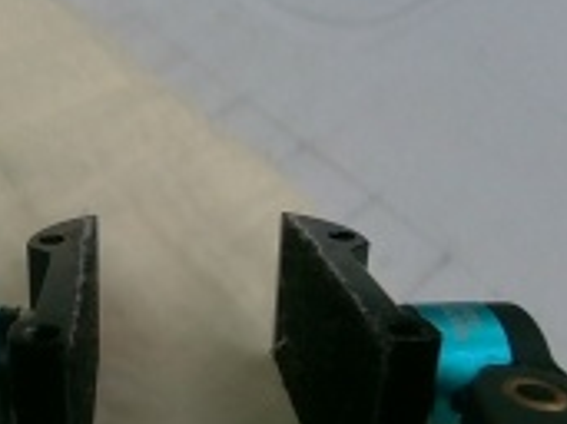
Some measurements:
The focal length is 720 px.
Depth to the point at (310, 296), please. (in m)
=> 0.097 metres
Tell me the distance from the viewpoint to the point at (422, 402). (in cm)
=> 7.8 centimetres
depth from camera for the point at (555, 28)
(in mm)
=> 219 millimetres
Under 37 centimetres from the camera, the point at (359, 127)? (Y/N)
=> Y
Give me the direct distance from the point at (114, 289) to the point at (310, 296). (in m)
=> 0.042 metres
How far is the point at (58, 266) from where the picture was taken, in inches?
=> 3.3 inches
